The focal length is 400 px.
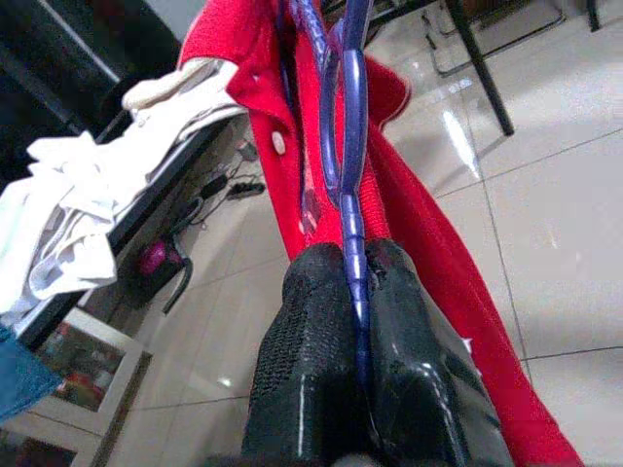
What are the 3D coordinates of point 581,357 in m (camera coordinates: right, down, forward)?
(0.490, 0.227, 0.719)

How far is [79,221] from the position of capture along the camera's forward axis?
1.661 ft

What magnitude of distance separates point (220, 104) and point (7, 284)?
35.8 cm

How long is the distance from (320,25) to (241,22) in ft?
0.225

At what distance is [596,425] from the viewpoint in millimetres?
648

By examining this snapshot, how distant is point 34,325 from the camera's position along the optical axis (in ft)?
1.547

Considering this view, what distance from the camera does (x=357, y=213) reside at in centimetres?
8.7

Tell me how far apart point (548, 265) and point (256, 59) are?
88.0 cm

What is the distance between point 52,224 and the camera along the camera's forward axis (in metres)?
0.502

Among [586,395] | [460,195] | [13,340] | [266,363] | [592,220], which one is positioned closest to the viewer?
[266,363]

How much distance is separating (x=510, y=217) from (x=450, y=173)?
10.88 inches

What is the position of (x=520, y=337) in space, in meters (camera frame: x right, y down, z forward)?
(0.421, 0.211, 0.802)

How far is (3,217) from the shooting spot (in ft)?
1.698

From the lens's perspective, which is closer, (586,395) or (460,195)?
(586,395)

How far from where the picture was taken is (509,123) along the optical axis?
1.131 m

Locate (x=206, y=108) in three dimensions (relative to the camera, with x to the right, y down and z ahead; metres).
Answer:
(-0.155, -0.181, 0.567)

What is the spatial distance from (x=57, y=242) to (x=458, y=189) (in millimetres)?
1002

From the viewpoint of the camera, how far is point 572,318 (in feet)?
2.517

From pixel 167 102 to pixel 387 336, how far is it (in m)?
0.695

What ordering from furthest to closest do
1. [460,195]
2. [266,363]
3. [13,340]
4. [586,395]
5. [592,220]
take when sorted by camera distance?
1. [460,195]
2. [592,220]
3. [586,395]
4. [13,340]
5. [266,363]

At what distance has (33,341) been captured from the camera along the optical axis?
1.557 feet

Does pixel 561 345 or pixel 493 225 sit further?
pixel 493 225
